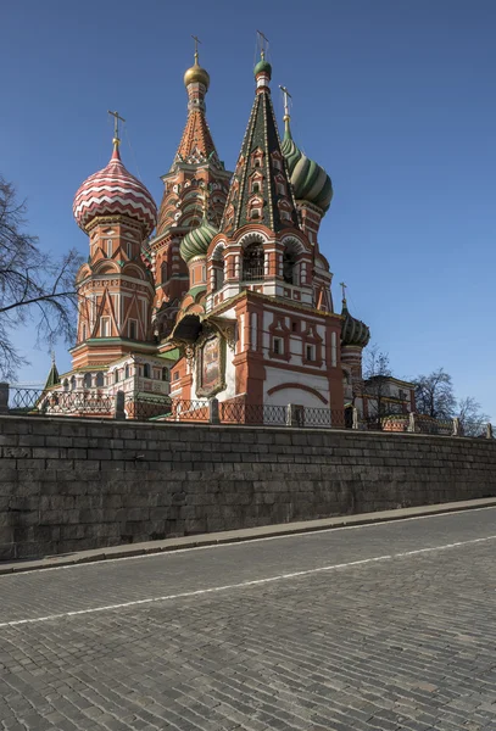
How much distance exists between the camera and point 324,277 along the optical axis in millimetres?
40531

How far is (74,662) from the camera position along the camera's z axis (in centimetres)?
497

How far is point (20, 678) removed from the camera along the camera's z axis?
15.5ft

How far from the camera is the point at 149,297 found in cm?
4494

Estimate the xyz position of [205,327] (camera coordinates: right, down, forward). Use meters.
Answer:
(-1.99, -1.79, 29.44)

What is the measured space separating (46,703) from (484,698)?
282 cm

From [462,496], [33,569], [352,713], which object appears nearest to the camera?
[352,713]

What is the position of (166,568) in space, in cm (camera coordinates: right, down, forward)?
(-129, 320, 993)

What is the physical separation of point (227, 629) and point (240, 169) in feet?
92.3

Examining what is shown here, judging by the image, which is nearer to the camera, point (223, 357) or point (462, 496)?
point (462, 496)

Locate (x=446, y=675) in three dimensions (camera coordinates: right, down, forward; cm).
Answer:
(136, 213, 432)

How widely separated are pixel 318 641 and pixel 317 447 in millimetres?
11647

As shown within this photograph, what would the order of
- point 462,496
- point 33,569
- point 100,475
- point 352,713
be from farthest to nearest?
point 462,496 > point 100,475 > point 33,569 > point 352,713

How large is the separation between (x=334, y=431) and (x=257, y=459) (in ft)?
8.74

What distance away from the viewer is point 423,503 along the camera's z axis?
18703mm

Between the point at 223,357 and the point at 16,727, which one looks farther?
the point at 223,357

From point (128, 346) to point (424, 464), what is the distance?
88.0ft

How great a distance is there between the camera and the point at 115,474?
13.5 meters

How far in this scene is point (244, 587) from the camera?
7652 mm

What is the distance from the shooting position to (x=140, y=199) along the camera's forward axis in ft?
149

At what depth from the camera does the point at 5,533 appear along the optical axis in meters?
12.0

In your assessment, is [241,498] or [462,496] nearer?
[241,498]

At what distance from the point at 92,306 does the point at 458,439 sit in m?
29.9
